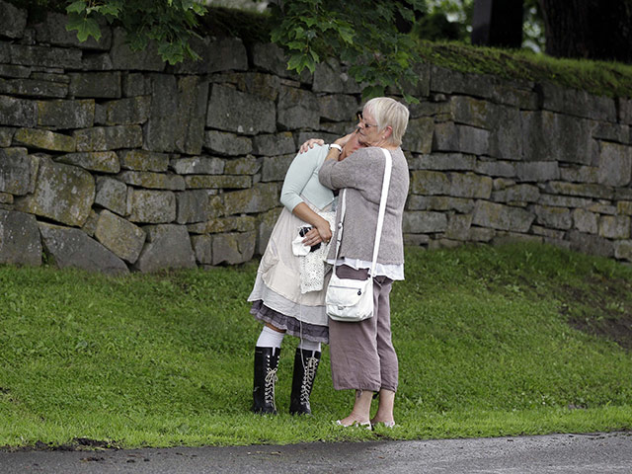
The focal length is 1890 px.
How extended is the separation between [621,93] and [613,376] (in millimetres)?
8672

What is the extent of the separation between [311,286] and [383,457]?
1.61 meters

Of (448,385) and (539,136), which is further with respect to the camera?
(539,136)

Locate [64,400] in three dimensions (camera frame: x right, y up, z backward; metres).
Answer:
(-1.46, -0.95, -10.99)

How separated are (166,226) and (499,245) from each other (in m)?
5.82

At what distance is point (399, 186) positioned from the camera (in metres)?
10.5

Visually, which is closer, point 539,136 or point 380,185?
point 380,185

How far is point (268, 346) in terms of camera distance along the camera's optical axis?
36.1 ft

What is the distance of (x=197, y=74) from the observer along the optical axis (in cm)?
1675

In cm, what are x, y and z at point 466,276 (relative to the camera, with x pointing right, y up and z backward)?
(155, -41, -1946)

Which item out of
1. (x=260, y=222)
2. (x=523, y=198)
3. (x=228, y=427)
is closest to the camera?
(x=228, y=427)

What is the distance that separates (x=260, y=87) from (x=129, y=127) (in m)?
1.98

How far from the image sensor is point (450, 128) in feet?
67.3

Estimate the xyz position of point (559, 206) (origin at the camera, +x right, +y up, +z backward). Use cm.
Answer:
(289, 36, -2245)

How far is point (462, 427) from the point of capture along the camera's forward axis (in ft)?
36.2

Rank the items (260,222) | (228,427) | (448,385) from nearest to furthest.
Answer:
(228,427)
(448,385)
(260,222)

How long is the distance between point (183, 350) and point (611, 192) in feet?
35.1

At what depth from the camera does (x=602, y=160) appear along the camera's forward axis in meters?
23.0

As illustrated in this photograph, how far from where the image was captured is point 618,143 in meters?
23.2

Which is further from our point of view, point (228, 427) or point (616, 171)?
point (616, 171)

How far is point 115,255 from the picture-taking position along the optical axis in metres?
16.1

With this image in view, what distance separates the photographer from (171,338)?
1388cm

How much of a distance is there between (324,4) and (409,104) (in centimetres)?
469
